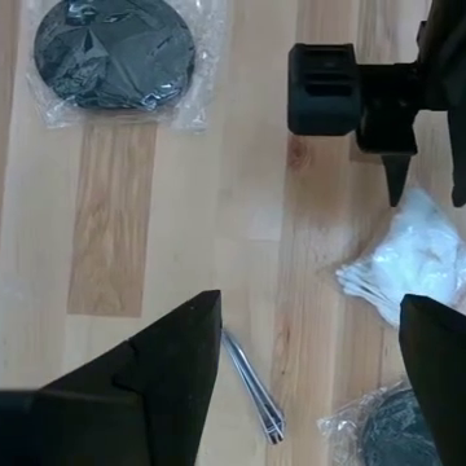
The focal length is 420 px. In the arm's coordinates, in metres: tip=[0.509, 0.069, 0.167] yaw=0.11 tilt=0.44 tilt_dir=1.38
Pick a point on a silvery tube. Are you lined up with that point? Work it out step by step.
Silvery tube: at (251, 381)
Spot straight below the gripper: (252, 278)
Gap right in the image ≈ 0.000 m
Gap up in the image ≈ -0.066 m
Image right, in the arm's axes = (cos(yaw), sin(yaw)) = (cos(0.11), sin(0.11)) = (0.994, 0.110)
Image up, in the arm's axes = (-sin(yaw), cos(yaw)) = (-0.110, 0.994)
Move = gap right × image right + gap up × image up = 0.000 × (0.994, 0.110) + (-0.066) × (-0.110, 0.994) = (0.007, -0.066) m
Goal = tip + move = (0.509, 0.069) + (0.007, -0.066) = (0.516, 0.003) m
Length of the move = √(0.007² + (-0.066)²) = 0.066 m
Lined up (within 0.02 m)? 0.066 ≥ 0.02, so no
